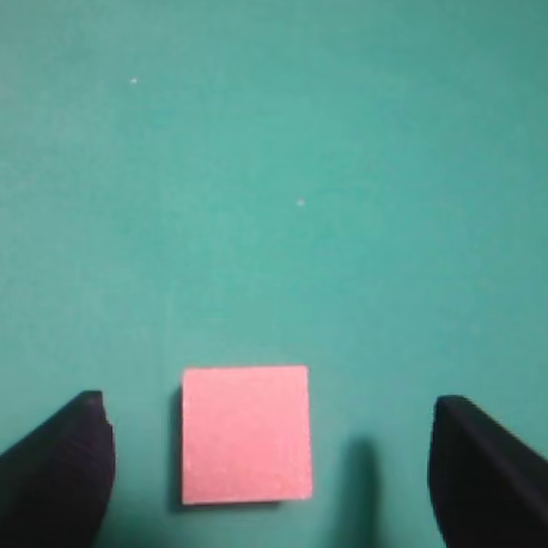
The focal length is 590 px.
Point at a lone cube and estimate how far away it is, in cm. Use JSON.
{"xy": [247, 433], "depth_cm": 14.5}
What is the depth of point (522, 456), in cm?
9.1
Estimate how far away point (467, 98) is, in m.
0.203
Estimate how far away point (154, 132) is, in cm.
19.3
